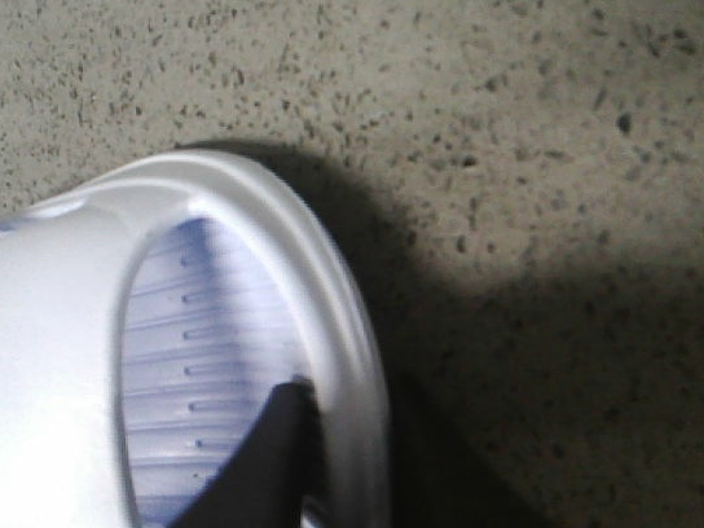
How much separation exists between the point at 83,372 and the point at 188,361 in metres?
0.03

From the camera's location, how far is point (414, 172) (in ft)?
0.40

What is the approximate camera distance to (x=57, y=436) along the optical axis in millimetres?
122

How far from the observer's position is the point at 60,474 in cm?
12.1

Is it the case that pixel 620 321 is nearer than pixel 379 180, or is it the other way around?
pixel 620 321

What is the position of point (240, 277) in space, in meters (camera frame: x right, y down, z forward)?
(-0.023, 0.003, 0.130)

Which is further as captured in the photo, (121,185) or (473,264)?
(121,185)

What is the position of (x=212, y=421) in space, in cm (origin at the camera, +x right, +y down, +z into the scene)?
(-3.2, 3.6, 14.6)

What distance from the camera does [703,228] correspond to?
9.5cm

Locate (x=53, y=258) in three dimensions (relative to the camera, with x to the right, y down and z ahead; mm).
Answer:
(-63, -1, 135)

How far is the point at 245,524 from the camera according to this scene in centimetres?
7.2

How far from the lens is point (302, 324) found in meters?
0.11

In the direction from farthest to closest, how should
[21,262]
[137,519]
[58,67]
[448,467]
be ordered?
[58,67]
[21,262]
[137,519]
[448,467]

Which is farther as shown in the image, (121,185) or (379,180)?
(121,185)

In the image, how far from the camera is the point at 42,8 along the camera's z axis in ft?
0.63

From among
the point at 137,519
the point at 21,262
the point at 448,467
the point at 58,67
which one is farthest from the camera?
the point at 58,67

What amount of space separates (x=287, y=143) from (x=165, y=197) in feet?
0.10

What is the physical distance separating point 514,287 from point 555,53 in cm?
4.0

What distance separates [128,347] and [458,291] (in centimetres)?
8.8

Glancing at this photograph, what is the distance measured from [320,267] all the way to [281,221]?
13 millimetres

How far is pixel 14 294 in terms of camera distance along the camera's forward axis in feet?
0.44

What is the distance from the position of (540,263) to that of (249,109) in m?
0.08

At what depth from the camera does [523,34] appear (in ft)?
0.35
